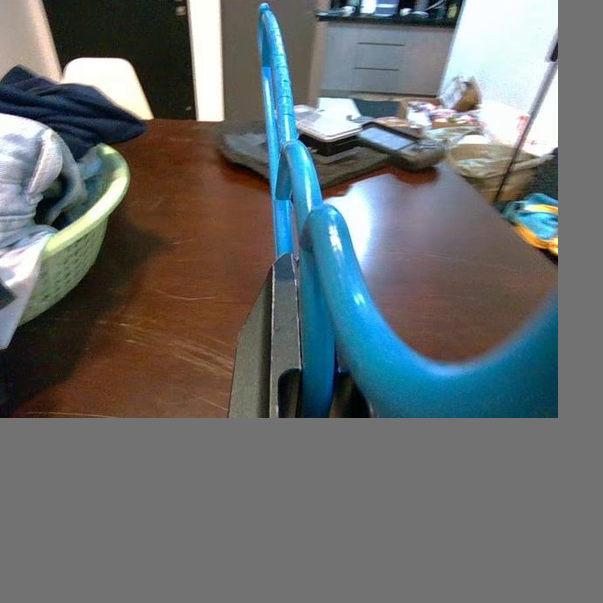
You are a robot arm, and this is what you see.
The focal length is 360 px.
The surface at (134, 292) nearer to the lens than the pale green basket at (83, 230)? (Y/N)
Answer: N
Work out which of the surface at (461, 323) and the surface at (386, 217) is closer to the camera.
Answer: The surface at (461, 323)
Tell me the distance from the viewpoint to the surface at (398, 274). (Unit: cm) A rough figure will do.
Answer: 37 cm
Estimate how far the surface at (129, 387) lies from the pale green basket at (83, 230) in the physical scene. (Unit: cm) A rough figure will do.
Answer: 12 cm
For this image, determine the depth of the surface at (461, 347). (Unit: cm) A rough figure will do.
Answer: 30 cm
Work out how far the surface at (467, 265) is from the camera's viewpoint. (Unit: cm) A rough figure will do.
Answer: 39 cm
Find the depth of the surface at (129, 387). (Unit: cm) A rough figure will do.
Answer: 25 cm
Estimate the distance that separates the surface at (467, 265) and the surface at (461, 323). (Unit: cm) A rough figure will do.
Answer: 9 cm
